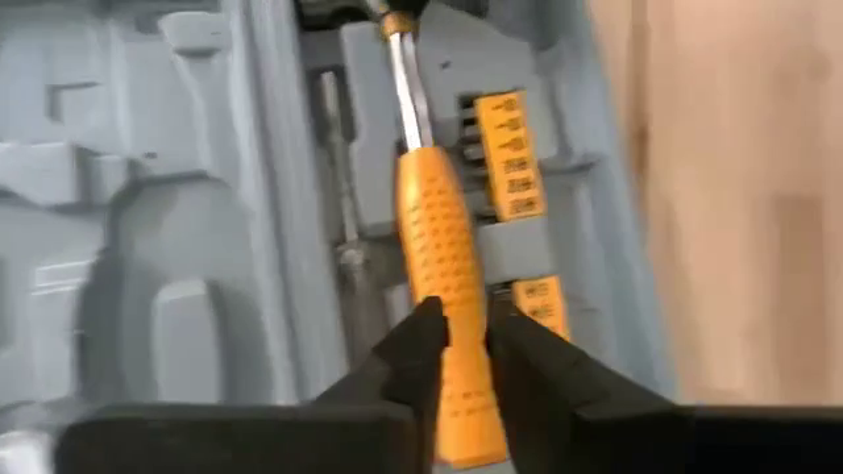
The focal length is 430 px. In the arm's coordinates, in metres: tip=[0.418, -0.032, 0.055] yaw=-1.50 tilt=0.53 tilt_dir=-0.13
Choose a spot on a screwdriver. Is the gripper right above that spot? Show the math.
Screwdriver: pixel (364, 303)
Where the gripper would land: (435, 314)
Offset right in the image ~ -0.028 m
Offset up in the image ~ 0.005 m
Image right, in the arm's axes = (cos(yaw), sin(yaw)) = (cos(-1.50), sin(-1.50)) = (0.071, -0.997)
Image up, in the arm's axes = (-sin(yaw), cos(yaw)) = (0.997, 0.071)
Move = offset right * image right + offset up * image up = -0.028 * (0.071, -0.997) + 0.005 * (0.997, 0.071) = (0.003, 0.028) m
Target = tip + move = (0.418, -0.032) + (0.003, 0.028) = (0.421, -0.004) m
Distance to move = sqrt(0.003**2 + 0.028**2) = 0.028 m
Lined up (within 0.02 m)? 0.028 >= 0.02, so no
